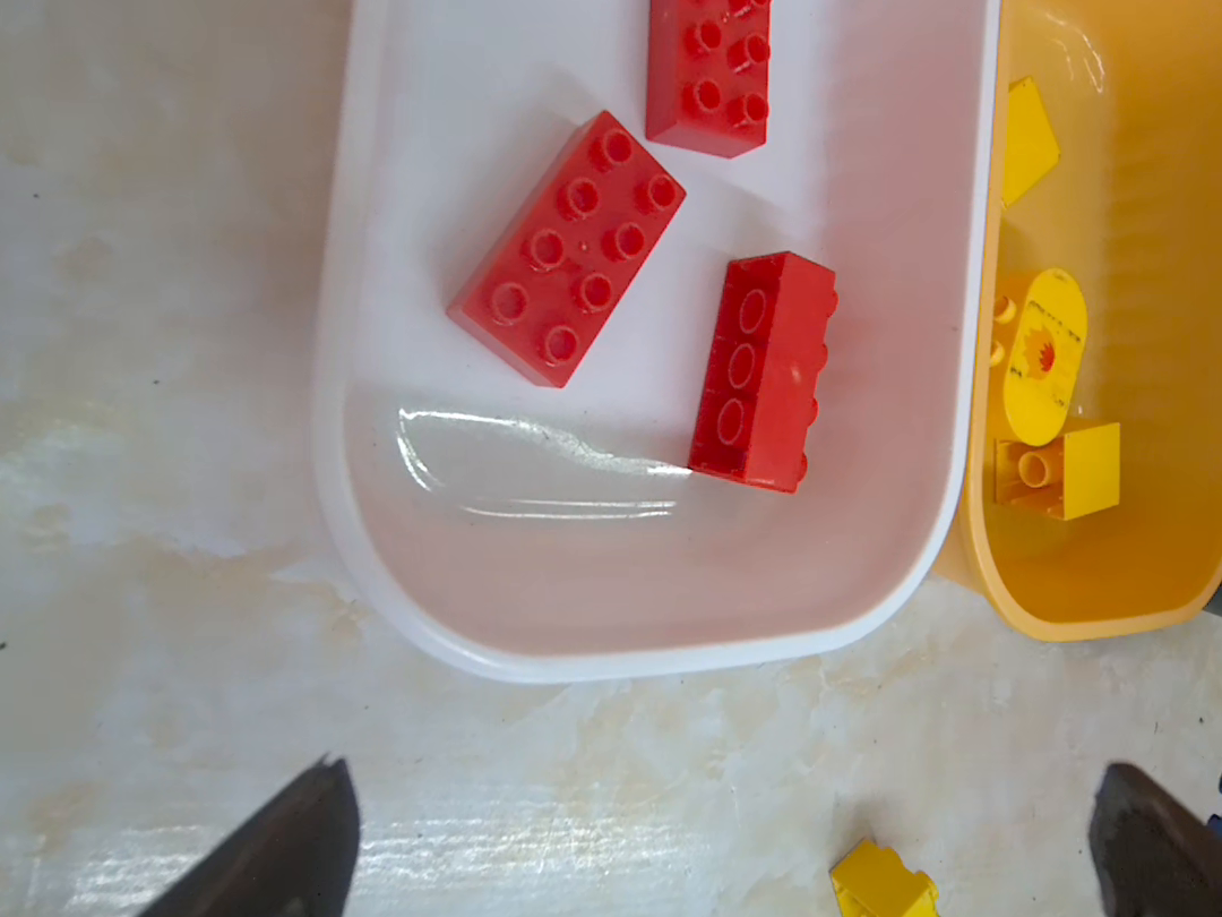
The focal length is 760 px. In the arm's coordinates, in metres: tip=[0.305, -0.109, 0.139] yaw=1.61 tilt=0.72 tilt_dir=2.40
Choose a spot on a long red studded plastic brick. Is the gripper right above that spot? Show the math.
Long red studded plastic brick: pixel (779, 292)
Going straight down, the gripper lands at: (542, 653)
Error right in the picture ≈ 0.081 m
Error up in the picture ≈ 0.074 m
Picture right, in the arm's axes = (cos(yaw), sin(yaw)) = (cos(1.61), sin(1.61)) = (-0.039, 0.999)
Picture up, in the arm's axes = (-sin(yaw), cos(yaw)) = (-0.999, -0.039)
Move = error right × picture right + error up × picture up = 0.081 × (-0.039, 0.999) + 0.074 × (-0.999, -0.039) = (-0.077, 0.078) m
Target = tip + move = (0.305, -0.109) + (-0.077, 0.078) = (0.228, -0.031) m
Length of the move = √((-0.077)² + 0.078²) = 0.110 m
Lined up (within 0.02 m)? 0.110 ≥ 0.02, so no
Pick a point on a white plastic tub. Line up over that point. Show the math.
White plastic tub: pixel (538, 542)
Going straight down, the gripper lands at: (542, 653)
Error right in the picture ≈ 0.019 m
Error up in the picture ≈ 0.008 m
Picture right, in the arm's axes = (cos(yaw), sin(yaw)) = (cos(1.61), sin(1.61)) = (-0.039, 0.999)
Picture up, in the arm's axes = (-sin(yaw), cos(yaw)) = (-0.999, -0.039)
Move = error right × picture right + error up × picture up = 0.019 × (-0.039, 0.999) + 0.008 × (-0.999, -0.039) = (-0.009, 0.019) m
Target = tip + move = (0.305, -0.109) + (-0.009, 0.019) = (0.296, -0.090) m
Length of the move = √((-0.009)² + 0.019²) = 0.021 m
Lined up before moving (within 0.02 m)? 0.021 ≥ 0.02, so no
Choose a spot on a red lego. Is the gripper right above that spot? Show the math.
Red lego: pixel (552, 279)
Going straight down, the gripper lands at: (542, 653)
Error right in the picture ≈ 0.017 m
Error up in the picture ≈ 0.074 m
Picture right, in the arm's axes = (cos(yaw), sin(yaw)) = (cos(1.61), sin(1.61)) = (-0.039, 0.999)
Picture up, in the arm's axes = (-sin(yaw), cos(yaw)) = (-0.999, -0.039)
Move = error right × picture right + error up × picture up = 0.017 × (-0.039, 0.999) + 0.074 × (-0.999, -0.039) = (-0.075, 0.014) m
Target = tip + move = (0.305, -0.109) + (-0.075, 0.014) = (0.230, -0.095) m
Length of the move = √((-0.075)² + 0.014²) = 0.076 m
Lined up (within 0.02 m)? 0.076 ≥ 0.02, so no
